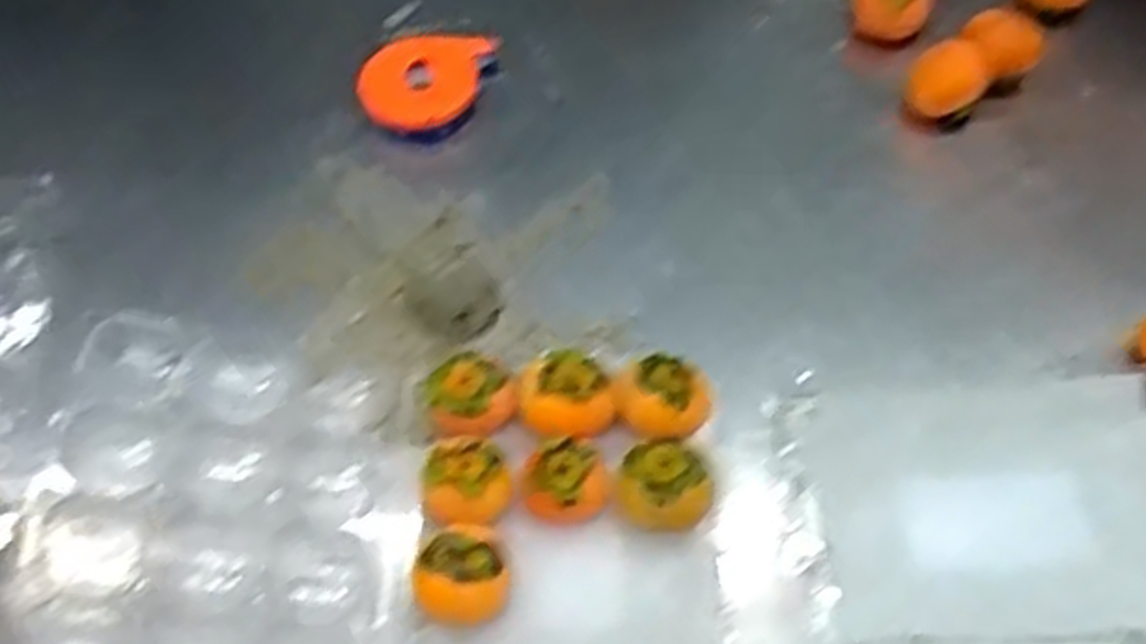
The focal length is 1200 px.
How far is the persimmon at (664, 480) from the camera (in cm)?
62.8
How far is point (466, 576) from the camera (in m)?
0.588
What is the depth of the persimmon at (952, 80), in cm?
78.2
